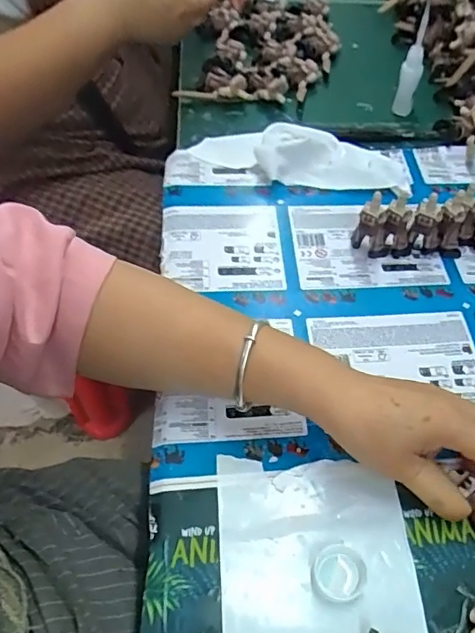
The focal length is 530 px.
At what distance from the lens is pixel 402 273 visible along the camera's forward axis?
472 millimetres

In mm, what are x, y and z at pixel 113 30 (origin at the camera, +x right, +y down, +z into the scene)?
(-130, -304, 665)

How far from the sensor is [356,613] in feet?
0.936

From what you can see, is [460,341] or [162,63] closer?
[460,341]

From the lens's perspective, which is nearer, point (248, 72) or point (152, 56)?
point (248, 72)

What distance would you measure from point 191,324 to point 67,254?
8.5 cm

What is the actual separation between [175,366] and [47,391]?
9.4 cm

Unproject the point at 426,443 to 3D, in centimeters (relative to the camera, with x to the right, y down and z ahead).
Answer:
(11.4, 7.9, 29.7)

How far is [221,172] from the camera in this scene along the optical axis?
56.5 cm

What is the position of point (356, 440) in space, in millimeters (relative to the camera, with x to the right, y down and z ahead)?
(75, 79, 310)

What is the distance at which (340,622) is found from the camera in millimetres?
283

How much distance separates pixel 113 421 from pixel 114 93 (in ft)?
2.097

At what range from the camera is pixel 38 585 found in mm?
343

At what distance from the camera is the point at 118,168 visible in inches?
31.63

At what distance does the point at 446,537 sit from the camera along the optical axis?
315mm

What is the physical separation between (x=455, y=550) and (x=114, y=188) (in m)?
0.636

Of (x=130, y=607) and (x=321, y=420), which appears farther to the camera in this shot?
(x=130, y=607)

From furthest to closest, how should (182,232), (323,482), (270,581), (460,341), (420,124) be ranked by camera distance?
(420,124) > (182,232) > (460,341) > (323,482) > (270,581)

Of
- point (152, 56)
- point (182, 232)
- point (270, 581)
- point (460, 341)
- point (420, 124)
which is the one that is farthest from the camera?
point (152, 56)

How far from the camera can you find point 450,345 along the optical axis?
0.416 metres

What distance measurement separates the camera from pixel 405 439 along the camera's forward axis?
29.7 cm

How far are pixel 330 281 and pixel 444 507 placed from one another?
22.2 centimetres

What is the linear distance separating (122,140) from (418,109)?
414mm
